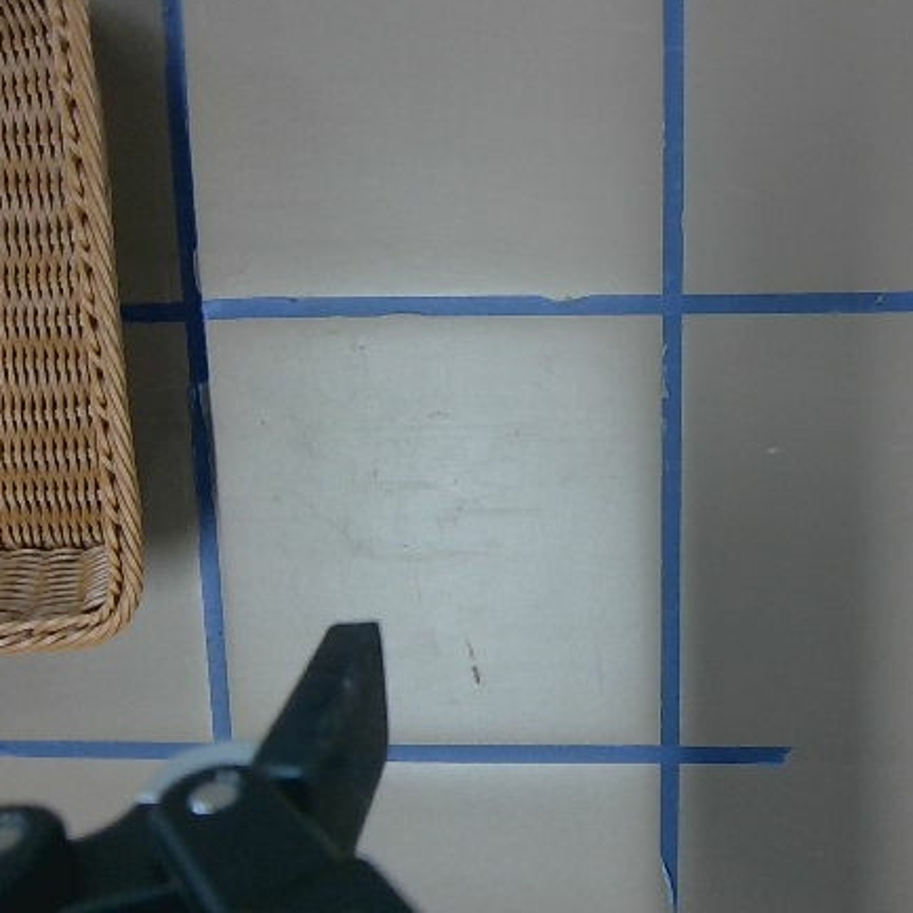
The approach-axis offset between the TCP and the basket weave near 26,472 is 31.0cm.
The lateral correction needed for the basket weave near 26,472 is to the left.
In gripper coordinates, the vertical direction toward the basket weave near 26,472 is down.
